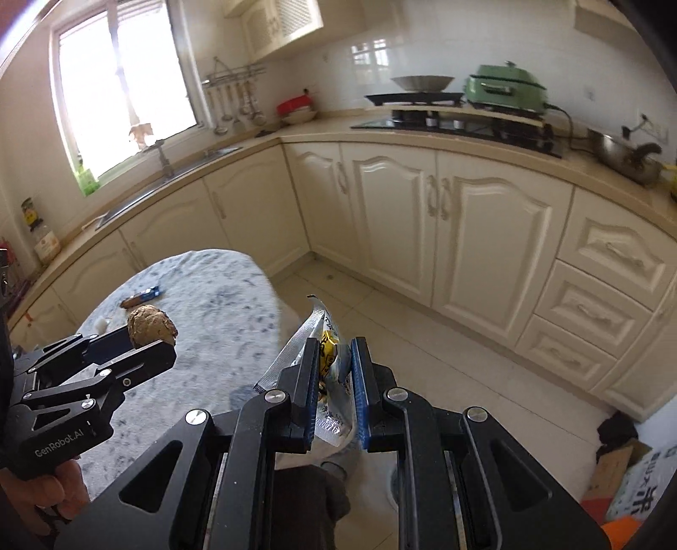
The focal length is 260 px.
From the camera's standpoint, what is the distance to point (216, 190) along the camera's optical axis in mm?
968

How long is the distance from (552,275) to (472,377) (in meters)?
0.470

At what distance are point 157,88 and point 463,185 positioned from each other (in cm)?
169.1

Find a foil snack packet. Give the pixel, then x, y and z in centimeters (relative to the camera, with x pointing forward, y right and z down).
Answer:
(324, 338), at (12.3, -0.4, 2.9)

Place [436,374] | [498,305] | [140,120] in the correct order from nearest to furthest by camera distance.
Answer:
[498,305]
[436,374]
[140,120]

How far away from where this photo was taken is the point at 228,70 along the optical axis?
1.116 m

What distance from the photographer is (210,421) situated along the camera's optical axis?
0.066m

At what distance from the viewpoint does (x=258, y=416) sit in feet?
0.225

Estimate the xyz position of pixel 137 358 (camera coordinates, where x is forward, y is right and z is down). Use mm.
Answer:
(120, -118, 49)

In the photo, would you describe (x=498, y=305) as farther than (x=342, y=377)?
Yes

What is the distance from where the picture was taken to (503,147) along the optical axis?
18.28 inches

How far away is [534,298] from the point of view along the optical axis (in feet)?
1.975

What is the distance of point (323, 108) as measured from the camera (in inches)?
56.33

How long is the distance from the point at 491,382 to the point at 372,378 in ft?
3.078

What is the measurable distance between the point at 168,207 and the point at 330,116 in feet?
3.700

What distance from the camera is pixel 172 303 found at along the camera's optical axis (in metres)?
0.368

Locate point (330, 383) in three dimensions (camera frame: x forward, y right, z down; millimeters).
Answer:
(115, -1, 49)

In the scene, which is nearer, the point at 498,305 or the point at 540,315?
the point at 540,315
